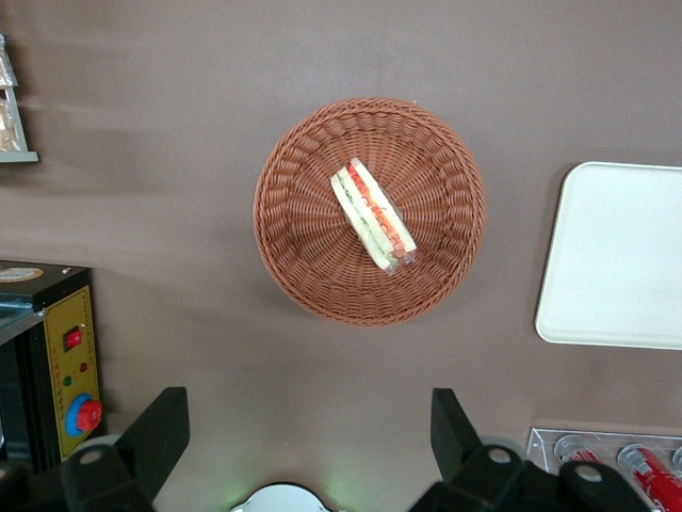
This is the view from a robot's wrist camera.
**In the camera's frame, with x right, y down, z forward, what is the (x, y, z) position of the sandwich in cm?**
(3.3, -5.5, 48.5)

